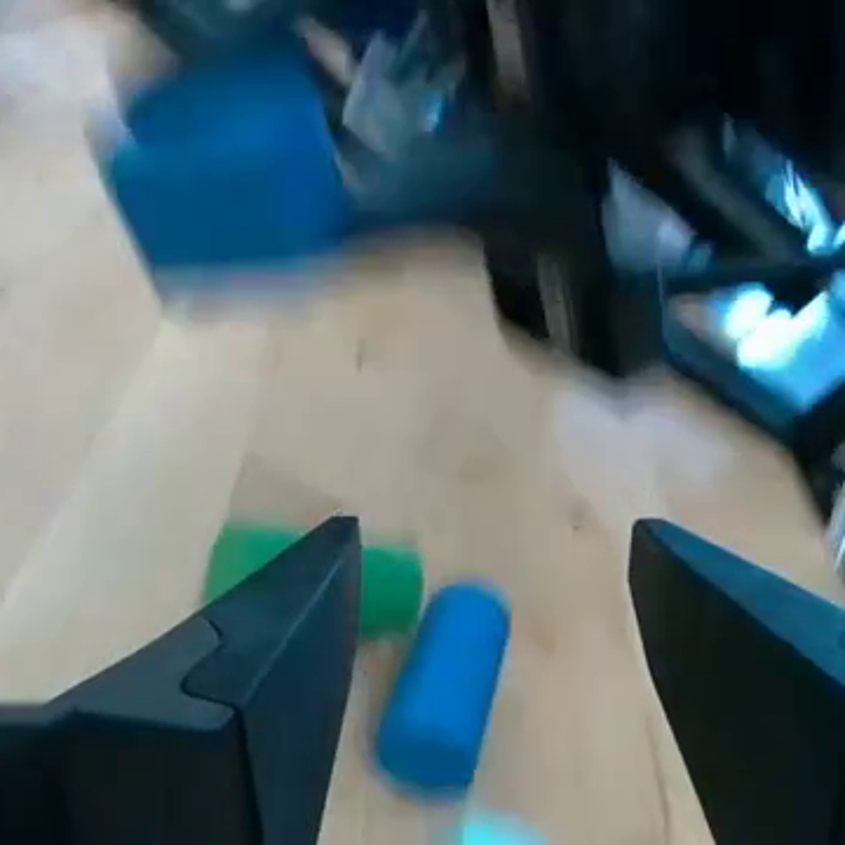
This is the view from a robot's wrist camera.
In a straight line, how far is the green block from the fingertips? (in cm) 12.1 cm
